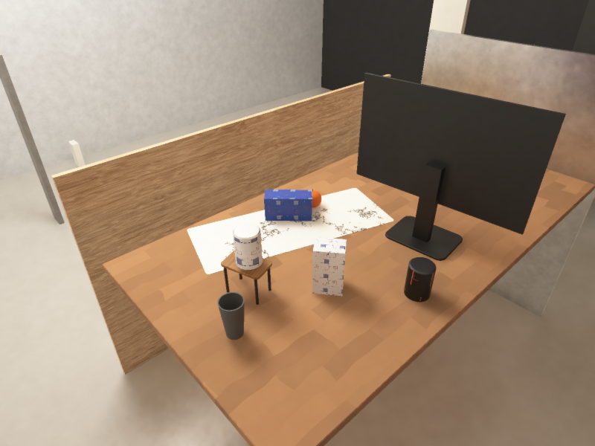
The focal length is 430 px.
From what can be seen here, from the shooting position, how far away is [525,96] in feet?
6.04

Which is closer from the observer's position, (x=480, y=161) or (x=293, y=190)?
(x=480, y=161)

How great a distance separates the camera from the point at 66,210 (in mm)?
1436

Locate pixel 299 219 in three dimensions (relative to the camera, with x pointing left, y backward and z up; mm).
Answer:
(-7, -1551, 12)

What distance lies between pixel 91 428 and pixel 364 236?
1.33 m

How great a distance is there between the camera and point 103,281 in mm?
1645

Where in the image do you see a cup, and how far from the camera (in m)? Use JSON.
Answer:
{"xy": [232, 317], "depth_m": 1.048}

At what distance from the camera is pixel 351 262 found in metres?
1.36

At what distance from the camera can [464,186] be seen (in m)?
1.28

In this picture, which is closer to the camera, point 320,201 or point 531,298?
point 320,201

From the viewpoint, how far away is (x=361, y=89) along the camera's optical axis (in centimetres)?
220.8

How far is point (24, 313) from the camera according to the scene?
223.3 centimetres

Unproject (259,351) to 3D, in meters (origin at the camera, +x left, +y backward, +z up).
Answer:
(0.096, -1.073, -0.322)

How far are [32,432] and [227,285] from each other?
1.16m

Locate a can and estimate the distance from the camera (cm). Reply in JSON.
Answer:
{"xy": [248, 246], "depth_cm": 112.0}

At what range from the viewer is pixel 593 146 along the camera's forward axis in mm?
1723

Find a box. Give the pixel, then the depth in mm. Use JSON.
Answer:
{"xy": [288, 204], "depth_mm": 1516}

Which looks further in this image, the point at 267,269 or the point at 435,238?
the point at 435,238

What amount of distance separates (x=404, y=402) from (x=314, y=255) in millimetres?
1001

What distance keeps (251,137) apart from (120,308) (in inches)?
35.22
